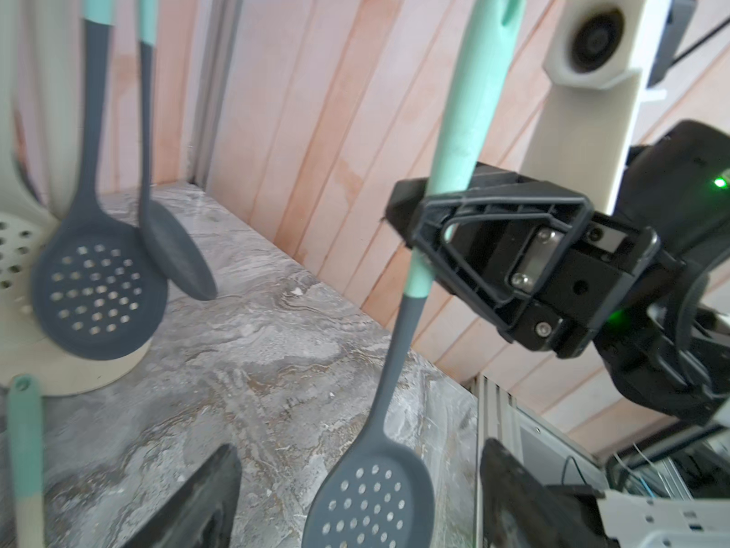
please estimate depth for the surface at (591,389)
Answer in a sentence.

The z-distance from the camera to the surface at (591,389) is 0.581m.

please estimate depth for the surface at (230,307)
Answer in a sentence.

The z-distance from the camera to the surface at (230,307) is 0.456m.

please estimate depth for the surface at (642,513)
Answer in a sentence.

The z-distance from the camera to the surface at (642,513) is 0.286m.

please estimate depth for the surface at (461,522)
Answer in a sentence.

The z-distance from the camera to the surface at (461,522) is 0.391m.

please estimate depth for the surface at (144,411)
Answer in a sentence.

The z-distance from the camera to the surface at (144,411) is 0.310m.

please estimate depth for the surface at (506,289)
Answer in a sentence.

The z-distance from the camera to the surface at (506,289) is 0.145m.

